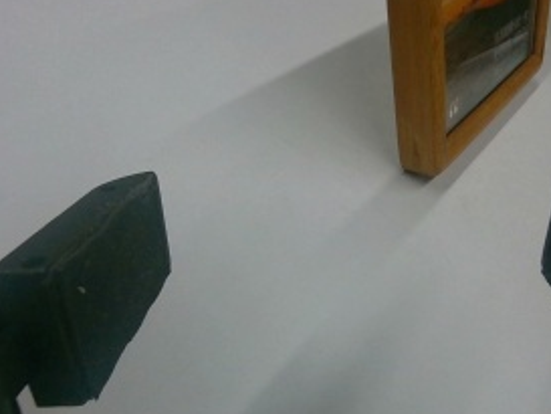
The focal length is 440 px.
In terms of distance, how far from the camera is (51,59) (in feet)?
0.811

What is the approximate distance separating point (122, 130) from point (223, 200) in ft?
0.210

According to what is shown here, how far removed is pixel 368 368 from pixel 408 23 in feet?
0.444

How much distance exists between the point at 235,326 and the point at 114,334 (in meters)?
0.083

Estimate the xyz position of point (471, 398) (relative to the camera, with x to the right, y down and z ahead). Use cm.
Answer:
(6.8, 6.7, 14.4)

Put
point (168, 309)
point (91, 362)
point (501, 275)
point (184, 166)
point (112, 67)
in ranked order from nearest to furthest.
1. point (91, 362)
2. point (168, 309)
3. point (501, 275)
4. point (184, 166)
5. point (112, 67)

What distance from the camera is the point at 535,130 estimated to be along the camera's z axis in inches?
10.38

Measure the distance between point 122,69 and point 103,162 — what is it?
0.074 metres

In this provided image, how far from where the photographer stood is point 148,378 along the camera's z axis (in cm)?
14.0

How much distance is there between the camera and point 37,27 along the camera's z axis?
268mm

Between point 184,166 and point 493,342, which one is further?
point 184,166

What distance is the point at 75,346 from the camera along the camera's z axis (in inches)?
2.60

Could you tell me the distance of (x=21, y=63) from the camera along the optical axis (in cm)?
24.2

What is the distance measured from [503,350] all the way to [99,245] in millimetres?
151

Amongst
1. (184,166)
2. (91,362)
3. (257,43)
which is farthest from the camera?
(257,43)

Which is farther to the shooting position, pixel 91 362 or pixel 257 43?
pixel 257 43

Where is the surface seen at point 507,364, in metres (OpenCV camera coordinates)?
(0.087, 0.059, 0.154)

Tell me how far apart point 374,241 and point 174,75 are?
0.146m

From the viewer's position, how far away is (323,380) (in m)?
0.144

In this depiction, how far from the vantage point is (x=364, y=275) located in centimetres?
17.5

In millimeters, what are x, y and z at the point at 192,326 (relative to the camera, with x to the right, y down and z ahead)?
(-28, 41, 154)

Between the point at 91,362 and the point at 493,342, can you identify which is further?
the point at 493,342

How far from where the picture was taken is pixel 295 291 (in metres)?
0.166
